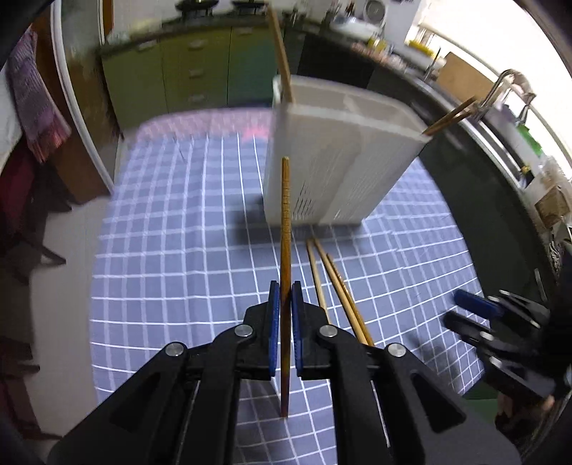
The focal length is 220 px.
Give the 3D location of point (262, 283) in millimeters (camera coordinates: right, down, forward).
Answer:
(-23, 53, 232)

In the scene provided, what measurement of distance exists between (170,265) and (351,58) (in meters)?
1.162

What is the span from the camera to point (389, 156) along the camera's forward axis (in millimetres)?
173

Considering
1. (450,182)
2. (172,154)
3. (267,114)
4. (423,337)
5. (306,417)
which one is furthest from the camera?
(450,182)

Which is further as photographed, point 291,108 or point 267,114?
point 267,114

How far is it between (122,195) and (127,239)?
0.080 meters

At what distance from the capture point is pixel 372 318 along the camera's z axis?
0.229m

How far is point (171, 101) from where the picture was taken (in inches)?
48.50

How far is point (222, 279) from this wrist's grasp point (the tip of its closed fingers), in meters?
0.117

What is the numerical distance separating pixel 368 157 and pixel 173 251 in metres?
0.226

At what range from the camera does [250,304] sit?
0.718 feet

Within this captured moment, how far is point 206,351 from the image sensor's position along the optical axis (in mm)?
72

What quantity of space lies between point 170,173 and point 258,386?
0.299 meters

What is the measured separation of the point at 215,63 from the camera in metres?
1.129

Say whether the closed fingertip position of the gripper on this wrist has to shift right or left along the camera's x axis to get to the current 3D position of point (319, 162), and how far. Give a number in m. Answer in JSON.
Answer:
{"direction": "right", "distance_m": 0.030}

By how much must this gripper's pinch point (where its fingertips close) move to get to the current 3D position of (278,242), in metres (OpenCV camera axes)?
(-0.006, -0.025, 0.129)

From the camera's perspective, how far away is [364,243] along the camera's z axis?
278 mm

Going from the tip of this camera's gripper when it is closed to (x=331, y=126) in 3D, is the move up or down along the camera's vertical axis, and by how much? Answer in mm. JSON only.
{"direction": "up", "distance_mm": 113}

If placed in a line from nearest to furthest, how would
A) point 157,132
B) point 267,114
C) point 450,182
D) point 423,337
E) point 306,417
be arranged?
point 306,417, point 423,337, point 157,132, point 267,114, point 450,182

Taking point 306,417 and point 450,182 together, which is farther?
point 450,182

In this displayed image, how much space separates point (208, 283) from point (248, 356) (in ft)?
0.541

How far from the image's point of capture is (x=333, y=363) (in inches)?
2.62

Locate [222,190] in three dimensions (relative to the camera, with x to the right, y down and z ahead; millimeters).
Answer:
(-82, -60, 284)

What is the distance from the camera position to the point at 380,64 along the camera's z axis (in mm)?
679

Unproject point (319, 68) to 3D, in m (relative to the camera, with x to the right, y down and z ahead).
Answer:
(0.212, -0.978, 1.013)

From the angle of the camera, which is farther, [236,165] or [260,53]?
[260,53]

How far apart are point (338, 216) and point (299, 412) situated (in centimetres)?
22.8
